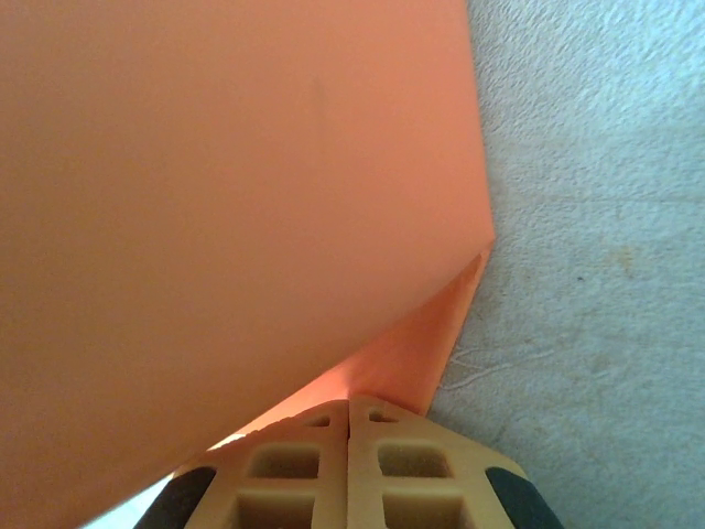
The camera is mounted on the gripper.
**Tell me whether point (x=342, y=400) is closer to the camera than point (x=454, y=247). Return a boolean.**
False

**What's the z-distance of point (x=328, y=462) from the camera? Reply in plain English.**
The distance between the camera and point (x=328, y=462) comes out to 2.6 inches.

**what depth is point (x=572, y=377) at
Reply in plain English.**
In camera coordinates, point (x=572, y=377) has a depth of 2.6 inches.

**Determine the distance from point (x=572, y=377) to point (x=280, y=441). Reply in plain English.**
distance from point (x=572, y=377) to point (x=280, y=441) is roughly 1.9 inches

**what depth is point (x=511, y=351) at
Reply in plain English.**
From the lens, point (x=511, y=351) is about 2.8 inches away.

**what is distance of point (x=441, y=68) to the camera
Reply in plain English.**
Judging by eye, point (x=441, y=68) is 2.4 inches from the camera.

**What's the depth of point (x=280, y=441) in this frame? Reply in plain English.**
Judging by eye, point (x=280, y=441) is 2.9 inches from the camera.

